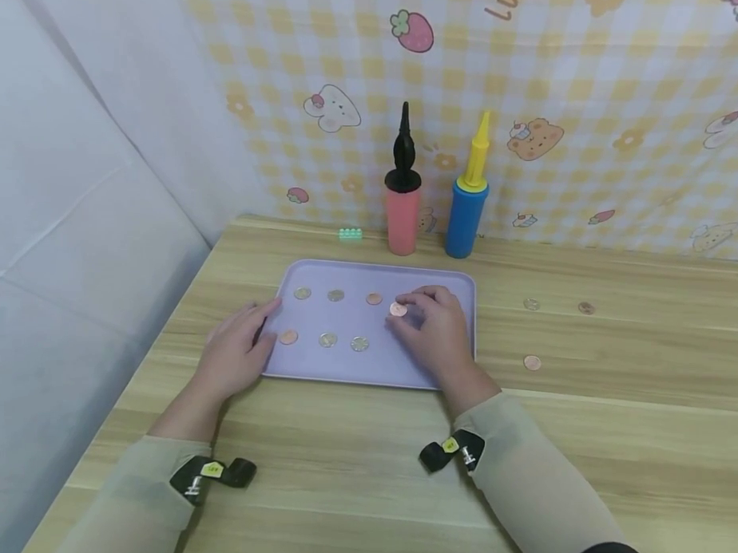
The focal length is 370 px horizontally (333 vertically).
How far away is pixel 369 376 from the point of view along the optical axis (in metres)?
0.513

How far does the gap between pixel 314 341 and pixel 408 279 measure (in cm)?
18.0

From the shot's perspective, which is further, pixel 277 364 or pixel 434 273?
pixel 434 273

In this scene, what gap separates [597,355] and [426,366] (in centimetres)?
25.9

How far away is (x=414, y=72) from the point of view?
0.419 m

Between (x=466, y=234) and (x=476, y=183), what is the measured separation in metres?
0.110

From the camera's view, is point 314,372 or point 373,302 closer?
point 314,372

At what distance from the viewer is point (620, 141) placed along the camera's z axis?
16.81 inches

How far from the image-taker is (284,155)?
0.588 metres

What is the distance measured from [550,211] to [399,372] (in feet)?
1.205

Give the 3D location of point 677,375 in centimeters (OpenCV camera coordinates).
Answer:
(43.4, 15.7, 46.7)

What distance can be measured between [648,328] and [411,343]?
0.380m

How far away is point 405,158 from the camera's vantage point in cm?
49.1

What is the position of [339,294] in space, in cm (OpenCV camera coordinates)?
(-4.5, 3.2, 59.8)

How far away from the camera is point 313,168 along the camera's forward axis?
1.951 feet

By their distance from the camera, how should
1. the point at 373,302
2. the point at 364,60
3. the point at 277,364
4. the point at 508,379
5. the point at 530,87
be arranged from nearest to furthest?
1. the point at 530,87
2. the point at 364,60
3. the point at 508,379
4. the point at 277,364
5. the point at 373,302

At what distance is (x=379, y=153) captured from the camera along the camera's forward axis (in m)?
0.539

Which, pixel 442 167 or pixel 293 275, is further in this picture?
pixel 293 275

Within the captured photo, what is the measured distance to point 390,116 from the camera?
483 mm

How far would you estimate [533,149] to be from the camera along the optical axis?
0.456 meters

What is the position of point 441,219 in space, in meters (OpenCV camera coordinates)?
(0.125, -0.109, 0.633)

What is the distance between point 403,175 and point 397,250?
0.161 meters

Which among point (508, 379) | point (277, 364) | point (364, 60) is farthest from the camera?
point (277, 364)
